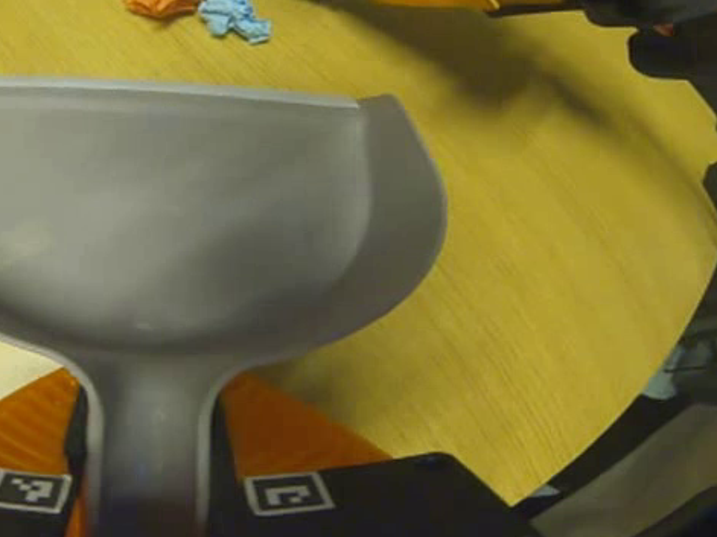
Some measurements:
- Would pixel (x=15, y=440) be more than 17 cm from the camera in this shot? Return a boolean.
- False
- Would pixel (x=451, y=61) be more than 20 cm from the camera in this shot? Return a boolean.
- True
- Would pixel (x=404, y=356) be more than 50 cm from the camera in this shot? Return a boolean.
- False
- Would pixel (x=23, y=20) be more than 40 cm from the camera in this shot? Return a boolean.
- False
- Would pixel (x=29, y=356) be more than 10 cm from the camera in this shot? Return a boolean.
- True
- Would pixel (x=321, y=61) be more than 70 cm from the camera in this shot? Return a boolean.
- False
